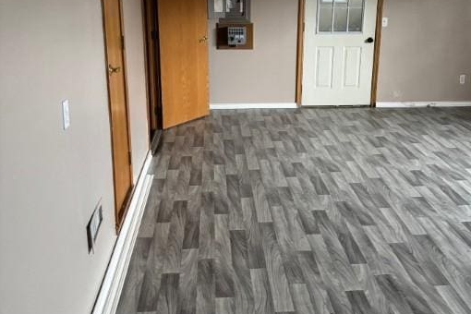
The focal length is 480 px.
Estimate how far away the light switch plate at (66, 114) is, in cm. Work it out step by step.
Edge pixels: (65, 99), (67, 129)
Actual size ≈ 12.3 cm
Size in pixels = √((67 - 65)² + (129 - 99)²) = 30 px
Depth = focal length × actual size / size in pixels = 480 × 12.3 / 30 = 196.8 cm
